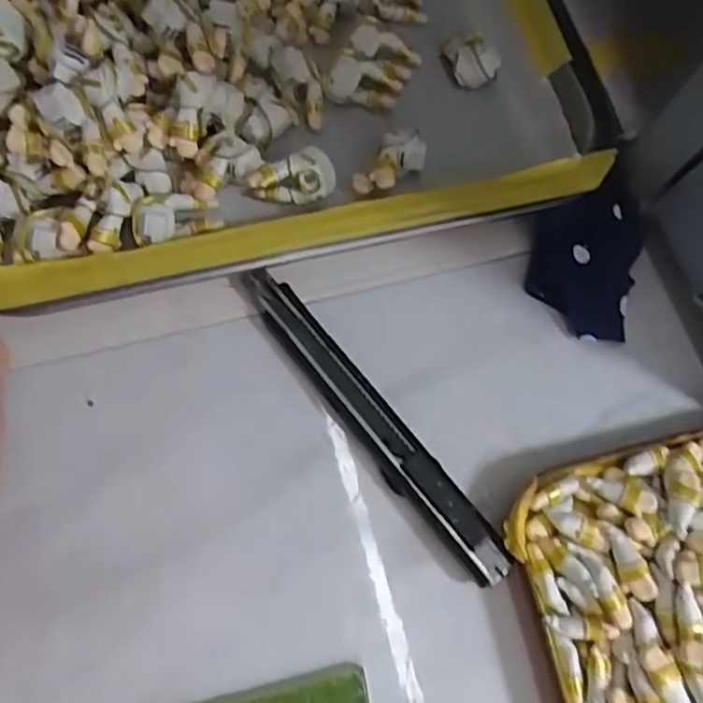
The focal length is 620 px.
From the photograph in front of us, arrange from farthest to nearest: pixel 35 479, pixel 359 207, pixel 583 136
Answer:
pixel 583 136 → pixel 359 207 → pixel 35 479

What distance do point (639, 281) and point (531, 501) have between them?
0.335 feet

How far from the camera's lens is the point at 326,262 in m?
0.221

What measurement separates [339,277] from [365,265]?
1.0cm

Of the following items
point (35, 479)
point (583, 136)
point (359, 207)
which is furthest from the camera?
point (583, 136)

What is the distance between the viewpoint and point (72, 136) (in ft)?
0.709

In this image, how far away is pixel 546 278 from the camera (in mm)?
239

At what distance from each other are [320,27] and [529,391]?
0.175 m

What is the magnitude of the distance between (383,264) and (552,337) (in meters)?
0.071

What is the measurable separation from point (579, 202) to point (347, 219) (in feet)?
0.299

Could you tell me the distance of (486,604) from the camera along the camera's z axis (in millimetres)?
198

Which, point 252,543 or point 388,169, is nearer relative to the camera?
point 252,543

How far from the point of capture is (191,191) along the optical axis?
22.8 cm

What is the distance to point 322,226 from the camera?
0.217 m

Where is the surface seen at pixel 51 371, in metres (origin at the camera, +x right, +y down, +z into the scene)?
(-0.103, 0.007, 0.212)

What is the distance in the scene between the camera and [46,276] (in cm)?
20.2

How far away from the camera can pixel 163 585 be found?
0.191 metres

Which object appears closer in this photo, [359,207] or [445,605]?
[445,605]

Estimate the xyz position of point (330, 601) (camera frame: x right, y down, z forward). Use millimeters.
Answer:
(-7, 79, 195)

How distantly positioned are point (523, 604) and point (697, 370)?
0.114 m

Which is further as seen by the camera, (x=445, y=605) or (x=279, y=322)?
(x=279, y=322)

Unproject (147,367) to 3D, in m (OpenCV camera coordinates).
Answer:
(-0.072, 0.006, 0.217)

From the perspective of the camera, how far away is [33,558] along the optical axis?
186mm
